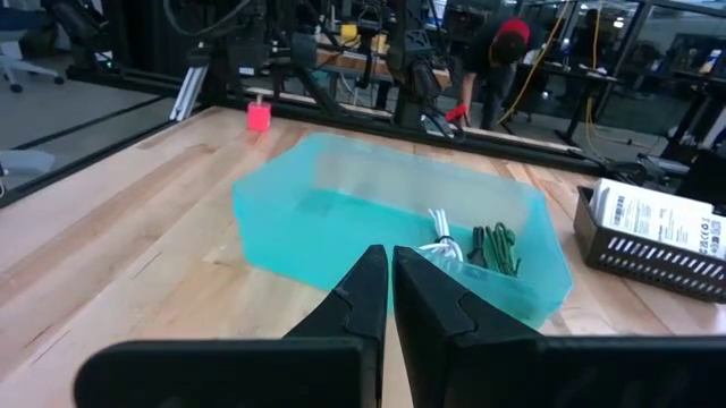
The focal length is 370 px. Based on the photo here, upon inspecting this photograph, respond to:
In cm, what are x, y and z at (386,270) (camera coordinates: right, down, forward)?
(0.6, 1.6, 8.8)

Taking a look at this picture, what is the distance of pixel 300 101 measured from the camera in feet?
2.363

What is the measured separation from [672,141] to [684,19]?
3.759ft

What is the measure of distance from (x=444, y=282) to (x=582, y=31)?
444.5 cm

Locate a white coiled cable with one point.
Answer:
(446, 245)

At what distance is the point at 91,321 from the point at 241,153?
30.7 cm

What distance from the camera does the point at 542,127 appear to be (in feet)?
12.771

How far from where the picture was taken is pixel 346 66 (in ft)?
5.219

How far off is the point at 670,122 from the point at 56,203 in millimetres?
4863

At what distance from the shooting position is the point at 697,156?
2.911 meters

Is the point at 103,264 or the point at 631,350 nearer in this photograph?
the point at 631,350

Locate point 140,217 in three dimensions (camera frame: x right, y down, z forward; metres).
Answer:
(-0.206, 0.014, 0.342)

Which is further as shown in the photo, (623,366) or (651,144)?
(651,144)

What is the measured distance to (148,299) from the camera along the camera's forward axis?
257 millimetres

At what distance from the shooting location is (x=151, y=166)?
0.434m

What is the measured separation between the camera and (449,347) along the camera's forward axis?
0.062 m

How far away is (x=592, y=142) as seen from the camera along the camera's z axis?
12.713 feet
